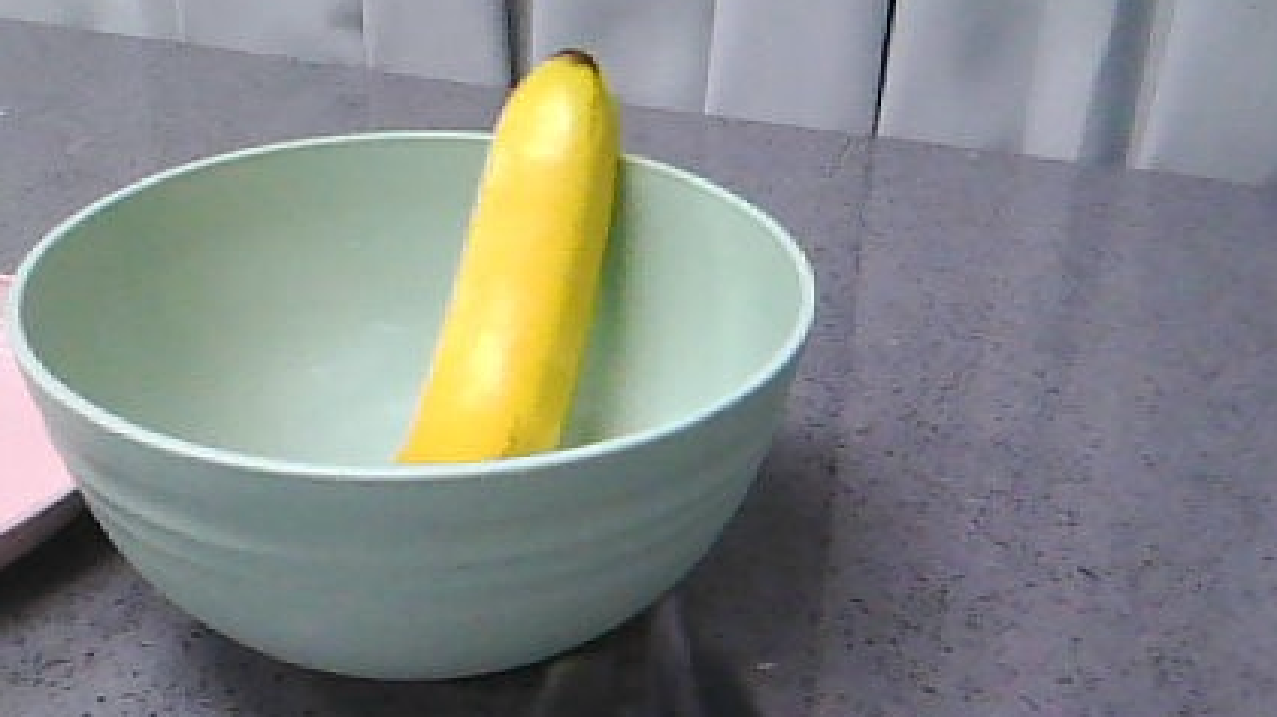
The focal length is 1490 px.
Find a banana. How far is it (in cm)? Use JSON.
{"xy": [500, 379], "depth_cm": 40.2}
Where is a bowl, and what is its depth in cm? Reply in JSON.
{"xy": [225, 322], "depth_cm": 44.3}
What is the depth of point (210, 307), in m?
0.44
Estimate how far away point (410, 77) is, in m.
0.83
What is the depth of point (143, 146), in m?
0.72
